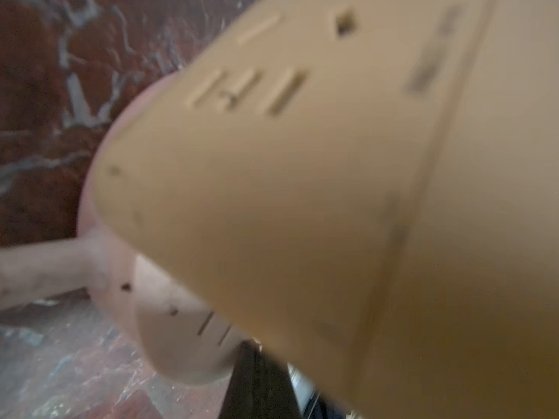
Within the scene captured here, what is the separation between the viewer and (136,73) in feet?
0.21

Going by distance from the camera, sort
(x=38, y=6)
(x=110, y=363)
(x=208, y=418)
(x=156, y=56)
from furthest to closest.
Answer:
1. (x=208, y=418)
2. (x=110, y=363)
3. (x=156, y=56)
4. (x=38, y=6)

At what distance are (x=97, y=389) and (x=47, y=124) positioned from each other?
0.09 meters

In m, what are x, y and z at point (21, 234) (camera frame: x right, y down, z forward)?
(-0.061, 0.005, 0.056)

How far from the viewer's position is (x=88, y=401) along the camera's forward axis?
0.09 metres

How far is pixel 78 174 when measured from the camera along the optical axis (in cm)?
6.2

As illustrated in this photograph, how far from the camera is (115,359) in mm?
91

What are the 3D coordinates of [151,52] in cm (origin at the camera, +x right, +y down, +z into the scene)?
(-3.5, -4.0, 6.7)

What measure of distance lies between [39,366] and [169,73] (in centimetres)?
8.8

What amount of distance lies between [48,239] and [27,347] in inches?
1.18

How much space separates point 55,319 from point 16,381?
0.058 ft

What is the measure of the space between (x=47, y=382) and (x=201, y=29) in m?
0.11

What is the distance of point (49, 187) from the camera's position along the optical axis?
0.188ft

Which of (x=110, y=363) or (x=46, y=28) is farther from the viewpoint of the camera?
(x=110, y=363)

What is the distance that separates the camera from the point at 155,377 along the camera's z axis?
4.51 inches

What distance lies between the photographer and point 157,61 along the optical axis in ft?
0.23

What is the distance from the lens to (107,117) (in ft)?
0.21

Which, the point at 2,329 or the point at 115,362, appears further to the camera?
the point at 115,362

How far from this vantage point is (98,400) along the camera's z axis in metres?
0.09

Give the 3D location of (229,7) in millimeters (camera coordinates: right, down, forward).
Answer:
(-17, -62, 82)

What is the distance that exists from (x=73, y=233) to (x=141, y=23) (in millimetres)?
55

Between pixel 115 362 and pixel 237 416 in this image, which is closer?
pixel 237 416

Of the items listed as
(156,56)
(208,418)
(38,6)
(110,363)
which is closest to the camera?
(38,6)
